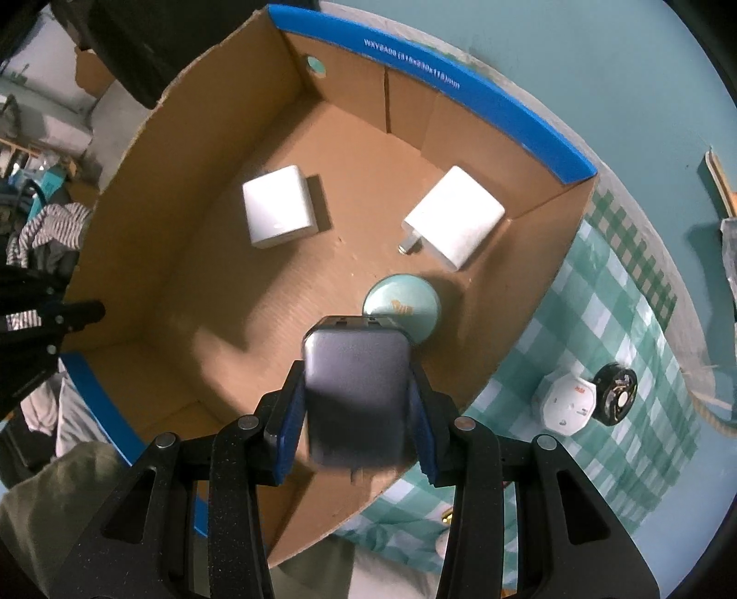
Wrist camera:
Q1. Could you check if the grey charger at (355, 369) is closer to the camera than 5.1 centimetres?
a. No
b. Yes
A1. a. No

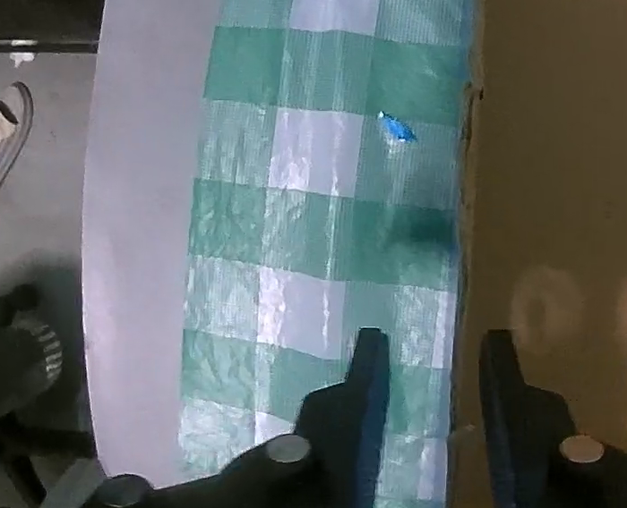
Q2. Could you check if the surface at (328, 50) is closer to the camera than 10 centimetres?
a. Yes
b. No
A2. b. No

